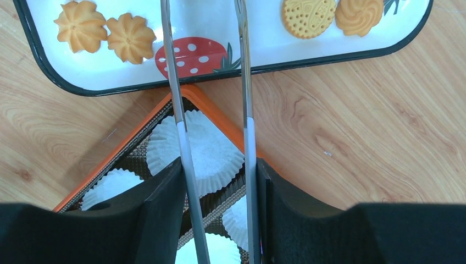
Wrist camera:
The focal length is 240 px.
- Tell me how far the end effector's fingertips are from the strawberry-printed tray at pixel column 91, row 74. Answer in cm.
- The strawberry-printed tray at pixel column 91, row 74 lies roughly 16cm from the fingertips.
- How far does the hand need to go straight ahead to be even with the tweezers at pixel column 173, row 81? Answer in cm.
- In the gripper's forward direction, the gap from the tips to the tweezers at pixel column 173, row 81 measures 4cm.
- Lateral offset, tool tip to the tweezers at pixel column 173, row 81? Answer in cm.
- In the left-right direction, the tweezers at pixel column 173, row 81 is displaced from the claw by 3cm to the left.
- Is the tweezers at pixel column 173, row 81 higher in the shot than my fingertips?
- Yes.
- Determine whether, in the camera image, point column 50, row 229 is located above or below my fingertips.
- Point column 50, row 229 appears below the fingertips in the camera image.
